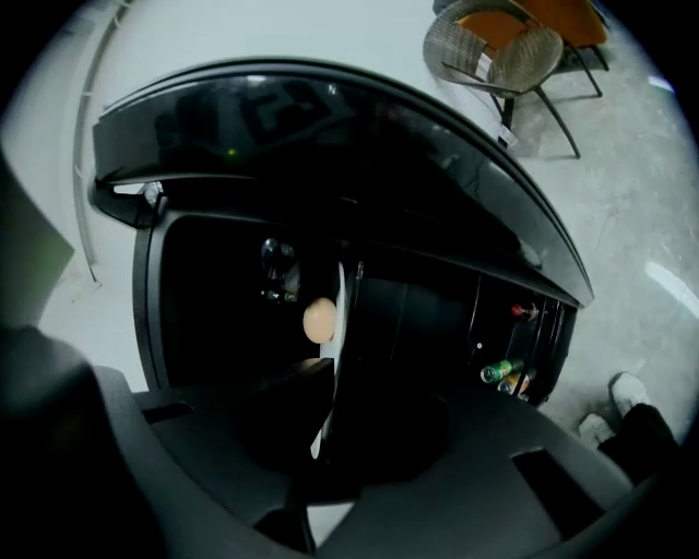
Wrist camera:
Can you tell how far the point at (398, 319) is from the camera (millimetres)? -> 413 millimetres
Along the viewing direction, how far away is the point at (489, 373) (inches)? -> 14.3 inches
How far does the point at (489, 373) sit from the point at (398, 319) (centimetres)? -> 34.6 centimetres
